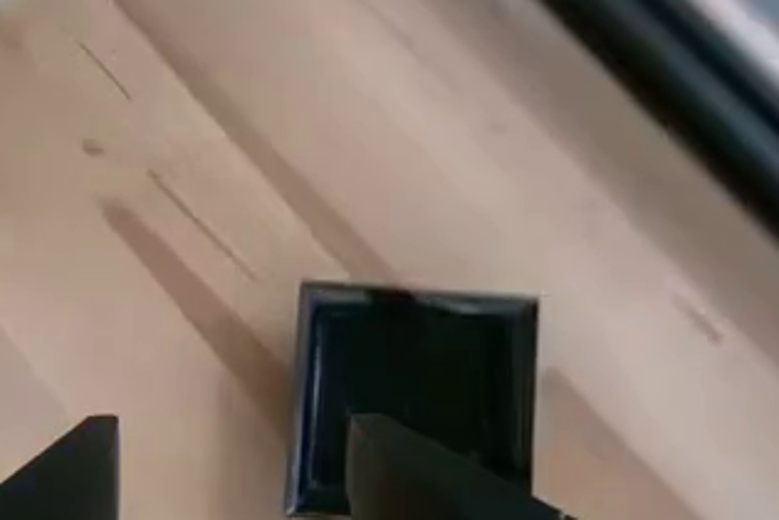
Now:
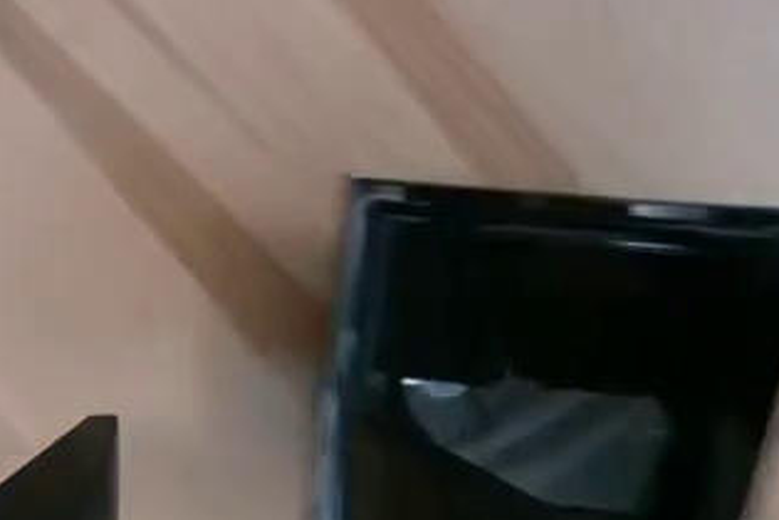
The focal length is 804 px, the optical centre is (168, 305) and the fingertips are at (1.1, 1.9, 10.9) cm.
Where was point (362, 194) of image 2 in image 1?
[306, 295]
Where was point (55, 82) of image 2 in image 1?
[146, 248]
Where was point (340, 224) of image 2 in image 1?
[297, 321]
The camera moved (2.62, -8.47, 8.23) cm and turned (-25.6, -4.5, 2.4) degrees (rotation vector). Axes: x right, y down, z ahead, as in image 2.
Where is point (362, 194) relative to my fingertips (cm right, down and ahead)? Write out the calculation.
In image 1: (306, 295)
Lens distortion: small
Without the rotation = (306, 295) rotated by (25.6, 4.5, -2.4) degrees = (385, -105)
Parallax in y = -105 - 194 = -299 px
Pixels from centre = -105 - 305 = -410 px
Depth = (focal length * move down - pixels from centre * move ahead) / parallax = (804 * (-8.47) - (-410) * 8.23) / (-299) = (-6809.88 - (-3374.3)) / (-299) = -3435.58 / (-299) = 11.5 cm
Right of the camera = (x - centre x) * depth / focal length = (362 - 168) * 11.5 / 804 = 2.8 cm
Down from the camera = (y - centre y) * depth / focal length = (194 - 305) * 11.5 / 804 = -1.6 cm
From the fingertips = (right, down, depth) - fingertips = (2.8, -1.6, 11.5) - (1.1, 1.9, 10.9) = (1.7, -3.5, 0.6) cm
If I closed now, would that point be between the fingertips? no
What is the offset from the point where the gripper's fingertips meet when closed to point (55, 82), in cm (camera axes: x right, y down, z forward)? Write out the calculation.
In image 1: (146, 248)
Lens distortion: small
Without the rotation = (146, 248) rotated by (25.6, 4.5, -2.4) degrees = (201, -153)
Parallax in y = -153 - 82 = -235 px
Pixels from centre = -153 - 305 = -458 px
Depth = (focal length * move down - pixels from centre * move ahead) / parallax = (804 * (-8.47) - (-458) * 8.23) / (-235) = (-6809.88 - (-3769.34)) / (-235) = -3040.54 / (-235) = 12.9 cm
Right of the camera = (x - centre x) * depth / focal length = (55 - 168) * 12.9 / 804 = -1.8 cm
Down from the camera = (y - centre y) * depth / focal length = (82 - 305) * 12.9 / 804 = -3.6 cm
From the fingertips = (right, down, depth) - fingertips = (-1.8, -3.6, 12.9) - (1.1, 1.9, 10.9) = (-2.9, -5.5, 2.0) cm
If I closed now, would that point be between the fingertips? no
